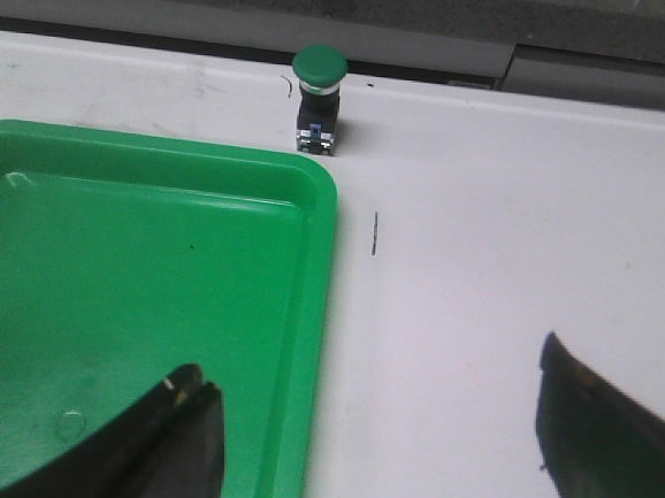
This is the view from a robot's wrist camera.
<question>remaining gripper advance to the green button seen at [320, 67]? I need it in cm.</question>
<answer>About 31.1 cm.</answer>
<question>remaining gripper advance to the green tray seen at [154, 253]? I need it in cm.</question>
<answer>About 25.5 cm.</answer>
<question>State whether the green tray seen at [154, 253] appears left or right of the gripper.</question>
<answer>Left.</answer>
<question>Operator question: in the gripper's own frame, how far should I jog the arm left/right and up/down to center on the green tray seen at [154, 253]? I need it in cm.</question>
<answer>Left 14.5 cm / down 6.7 cm.</answer>
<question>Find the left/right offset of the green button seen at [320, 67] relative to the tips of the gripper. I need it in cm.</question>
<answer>Left 3.6 cm.</answer>
